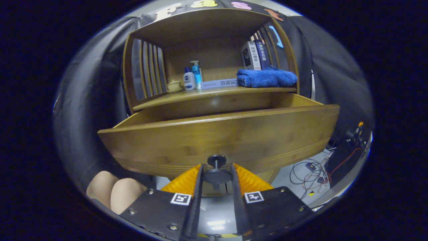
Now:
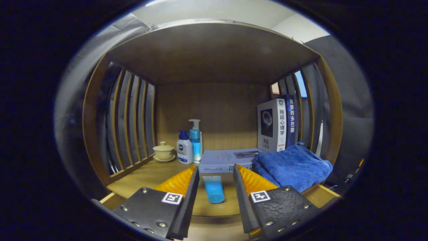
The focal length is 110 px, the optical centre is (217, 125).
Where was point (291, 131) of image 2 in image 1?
[263, 59]
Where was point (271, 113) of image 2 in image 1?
[247, 51]
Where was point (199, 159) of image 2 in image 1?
[200, 86]
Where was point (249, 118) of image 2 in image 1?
[235, 58]
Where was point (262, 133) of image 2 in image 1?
[246, 65]
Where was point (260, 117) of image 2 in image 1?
[243, 55]
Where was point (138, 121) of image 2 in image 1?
[155, 68]
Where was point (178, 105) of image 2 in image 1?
[181, 56]
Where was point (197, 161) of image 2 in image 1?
[199, 87]
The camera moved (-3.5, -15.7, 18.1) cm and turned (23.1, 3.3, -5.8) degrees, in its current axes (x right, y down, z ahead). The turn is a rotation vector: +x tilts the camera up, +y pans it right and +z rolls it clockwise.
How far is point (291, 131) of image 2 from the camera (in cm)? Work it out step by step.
Match in image 1: (263, 59)
Lens distortion: too large to triangulate
Depth by eye ≈ 28.6 cm
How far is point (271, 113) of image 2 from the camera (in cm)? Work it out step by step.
Match in image 1: (247, 51)
Lens distortion: too large to triangulate
Depth by eye ≈ 33.2 cm
